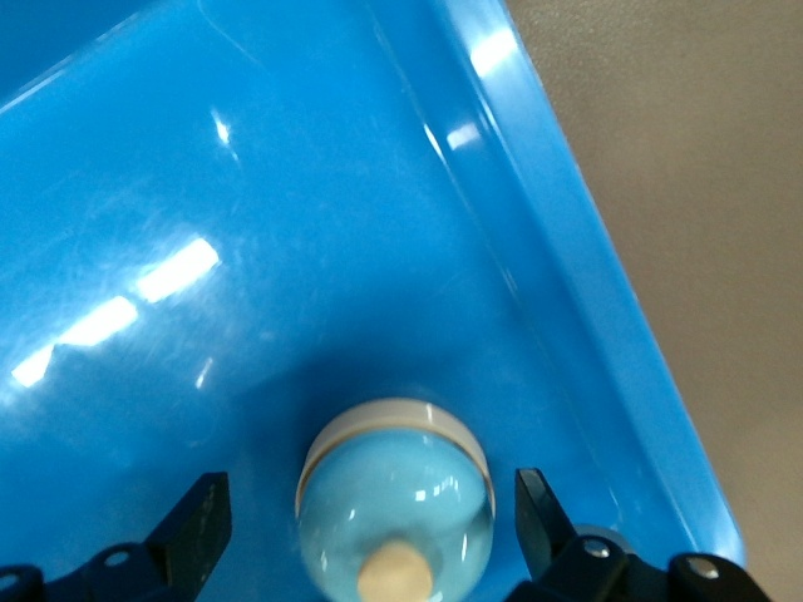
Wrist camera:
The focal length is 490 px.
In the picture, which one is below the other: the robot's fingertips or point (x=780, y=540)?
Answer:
In the picture, point (x=780, y=540) is below the robot's fingertips.
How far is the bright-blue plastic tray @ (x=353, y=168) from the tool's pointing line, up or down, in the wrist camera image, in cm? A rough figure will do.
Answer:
That's 10 cm up, gripper frame.
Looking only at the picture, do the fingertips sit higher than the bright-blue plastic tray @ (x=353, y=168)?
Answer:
No.
